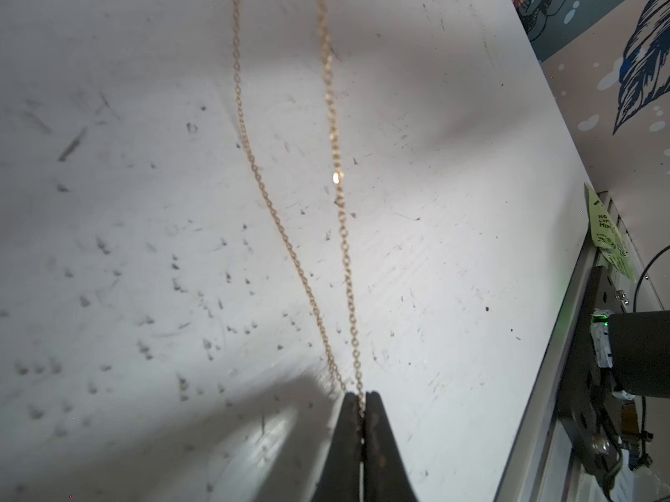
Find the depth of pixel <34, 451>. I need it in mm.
70

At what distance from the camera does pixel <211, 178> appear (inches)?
4.1

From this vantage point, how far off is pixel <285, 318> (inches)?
4.2

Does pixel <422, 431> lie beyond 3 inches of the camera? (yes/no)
yes

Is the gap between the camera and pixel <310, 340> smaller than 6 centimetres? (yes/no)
no

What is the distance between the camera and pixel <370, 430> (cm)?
7.6

